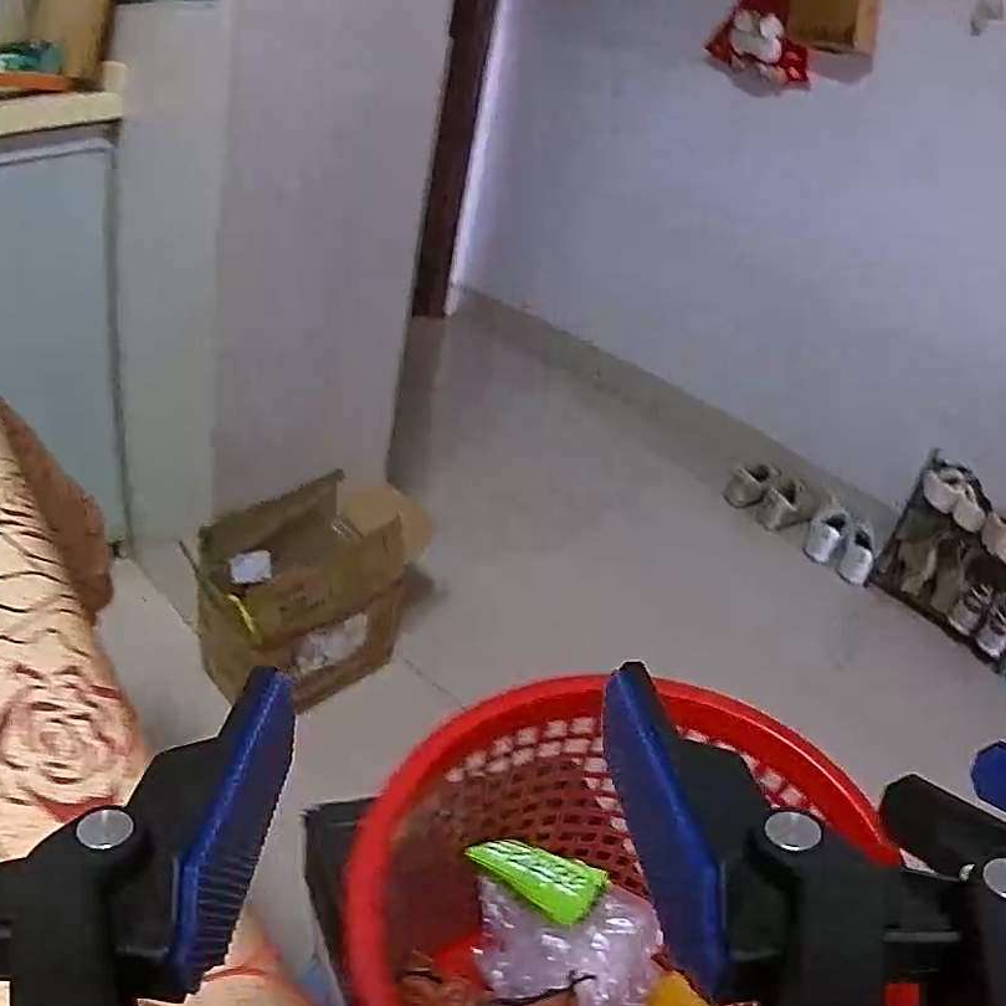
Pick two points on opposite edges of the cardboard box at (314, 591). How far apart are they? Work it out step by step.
True size ≈ 30.3 cm
Opposite edges: (196, 561), (399, 613)
Apparent size = √((399 − 196)² + (613 − 561)²) = 210 px
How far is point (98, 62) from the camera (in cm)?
82.0
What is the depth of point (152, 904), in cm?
6.7
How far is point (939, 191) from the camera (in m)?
1.349
